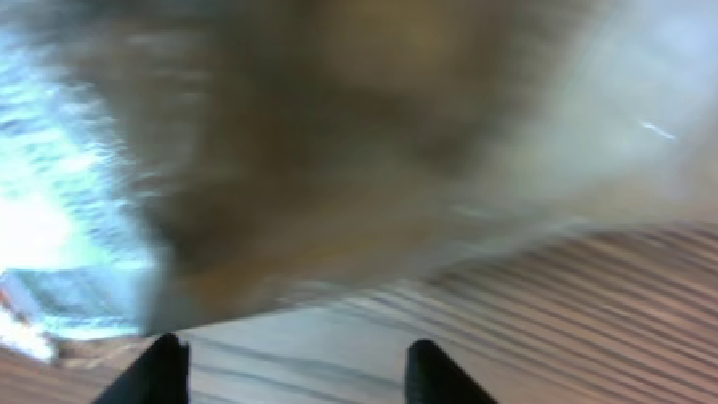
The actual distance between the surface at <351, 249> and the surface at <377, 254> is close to 0.2 inches.
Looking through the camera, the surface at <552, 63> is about 3.5 inches away.
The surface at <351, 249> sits 4.3 inches from the camera.
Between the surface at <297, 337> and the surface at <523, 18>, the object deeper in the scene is the surface at <297, 337>.
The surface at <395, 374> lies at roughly 4.9 inches from the camera.
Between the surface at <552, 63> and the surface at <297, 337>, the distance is 3.1 inches.
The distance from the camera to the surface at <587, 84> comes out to 3.5 inches.
